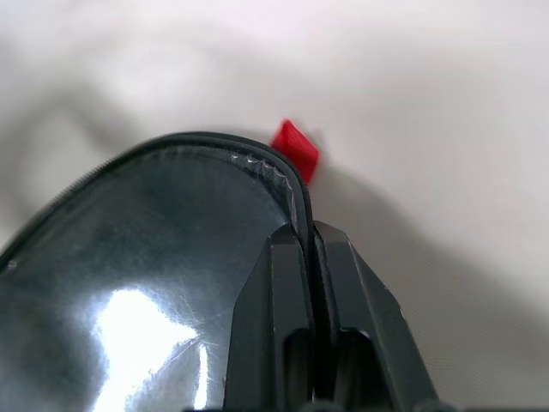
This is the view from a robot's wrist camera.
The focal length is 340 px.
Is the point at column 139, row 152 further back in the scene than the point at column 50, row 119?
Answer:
No
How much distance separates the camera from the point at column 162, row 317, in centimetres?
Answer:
11.3
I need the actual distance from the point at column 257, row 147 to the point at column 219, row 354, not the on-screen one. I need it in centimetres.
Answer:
6.7
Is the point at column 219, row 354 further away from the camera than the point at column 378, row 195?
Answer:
No
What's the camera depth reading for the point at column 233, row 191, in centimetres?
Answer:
11.6
